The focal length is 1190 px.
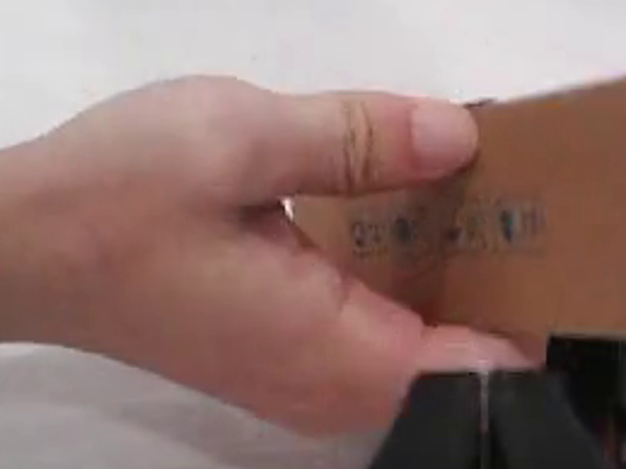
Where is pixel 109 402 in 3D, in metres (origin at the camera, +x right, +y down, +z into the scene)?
(-0.053, 0.044, 0.335)

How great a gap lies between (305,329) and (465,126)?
0.059 metres

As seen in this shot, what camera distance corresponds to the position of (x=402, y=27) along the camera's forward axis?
1.721ft

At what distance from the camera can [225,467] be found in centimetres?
32.5

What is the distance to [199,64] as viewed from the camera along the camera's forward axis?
46.6 cm

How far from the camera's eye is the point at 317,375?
10.77 inches

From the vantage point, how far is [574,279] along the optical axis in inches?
9.92

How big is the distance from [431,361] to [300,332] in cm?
3.1

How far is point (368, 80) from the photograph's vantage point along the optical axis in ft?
1.586

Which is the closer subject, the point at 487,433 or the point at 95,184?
the point at 487,433

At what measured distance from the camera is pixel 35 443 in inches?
12.61

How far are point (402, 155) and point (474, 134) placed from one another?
1.8 cm

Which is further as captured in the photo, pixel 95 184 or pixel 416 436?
pixel 95 184

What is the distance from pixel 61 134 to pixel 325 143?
0.056 metres

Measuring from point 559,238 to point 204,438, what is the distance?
124 mm

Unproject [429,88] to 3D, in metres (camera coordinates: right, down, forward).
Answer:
(0.048, -0.060, 0.490)

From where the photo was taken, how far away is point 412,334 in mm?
280

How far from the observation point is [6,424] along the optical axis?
32.3cm

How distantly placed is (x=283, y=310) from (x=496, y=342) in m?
0.051

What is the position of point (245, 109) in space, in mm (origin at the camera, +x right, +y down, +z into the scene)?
(-15, -27, 262)
